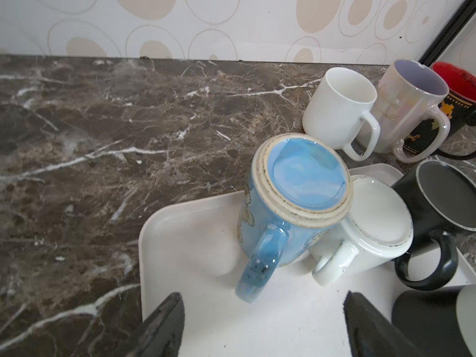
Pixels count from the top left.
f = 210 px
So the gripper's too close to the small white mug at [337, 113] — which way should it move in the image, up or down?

Down

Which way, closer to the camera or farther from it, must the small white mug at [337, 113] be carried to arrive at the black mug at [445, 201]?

Closer

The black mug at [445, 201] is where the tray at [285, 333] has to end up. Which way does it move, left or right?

Right

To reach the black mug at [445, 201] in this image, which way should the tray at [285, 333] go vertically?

Up

